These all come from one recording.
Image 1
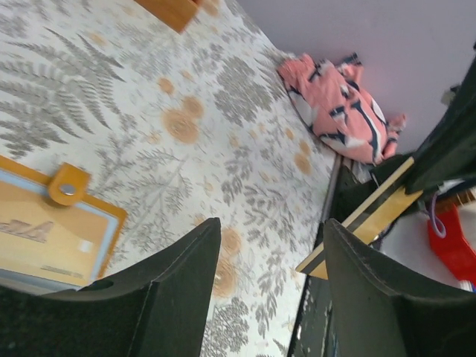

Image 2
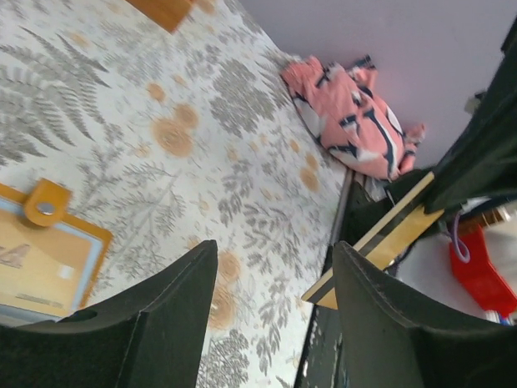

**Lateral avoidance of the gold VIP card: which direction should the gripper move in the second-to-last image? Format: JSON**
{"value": "right"}

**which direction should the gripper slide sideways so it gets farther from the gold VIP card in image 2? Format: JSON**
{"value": "right"}

